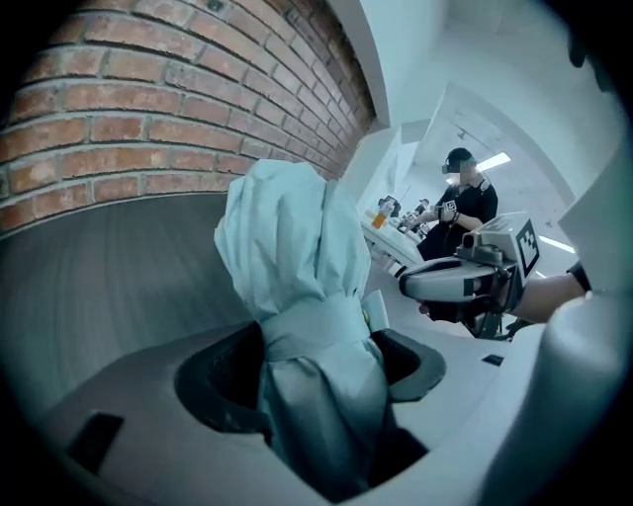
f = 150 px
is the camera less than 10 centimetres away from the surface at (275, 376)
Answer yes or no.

Yes

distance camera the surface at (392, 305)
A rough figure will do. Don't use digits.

Thirty-two centimetres

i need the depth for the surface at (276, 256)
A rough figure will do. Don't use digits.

Eight centimetres

